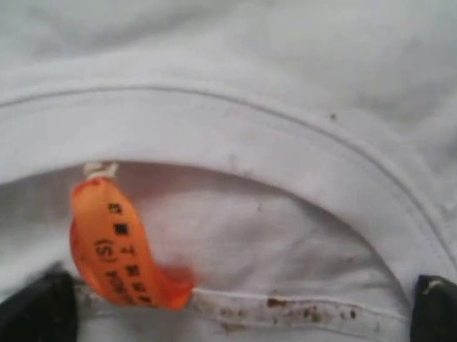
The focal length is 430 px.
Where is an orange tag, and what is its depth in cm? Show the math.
Position in the image: (112, 245)
Edge pixels: (72, 193), (163, 308)
Size in the image = sqrt((163 - 72)**2 + (308 - 193)**2) = 147 px
Physical size ~ 3.5 cm
Depth = focal length * physical size / size in the image = 430 * 3.5 / 147 = 10.2 cm
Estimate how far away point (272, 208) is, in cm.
11.1
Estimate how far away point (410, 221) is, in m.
0.114
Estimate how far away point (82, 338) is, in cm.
12.6
